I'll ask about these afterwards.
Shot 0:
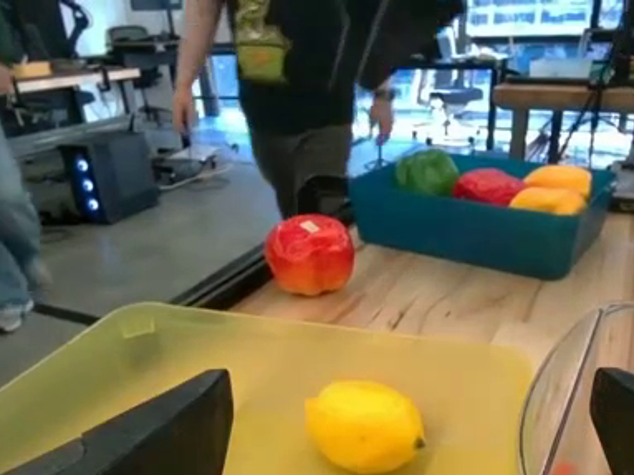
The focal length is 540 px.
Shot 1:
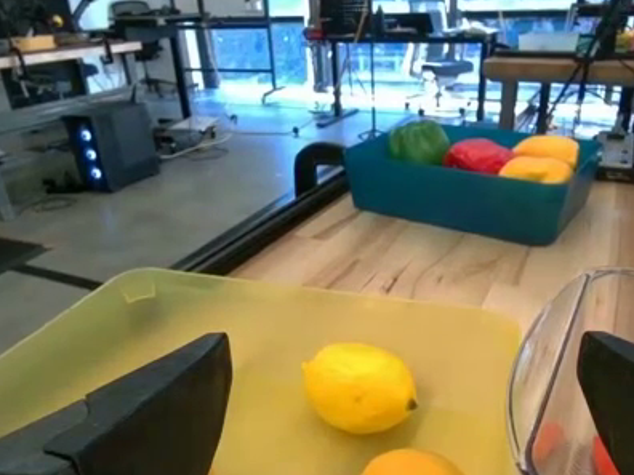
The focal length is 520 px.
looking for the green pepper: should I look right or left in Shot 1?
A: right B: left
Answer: A
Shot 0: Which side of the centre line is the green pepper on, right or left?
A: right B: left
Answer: A
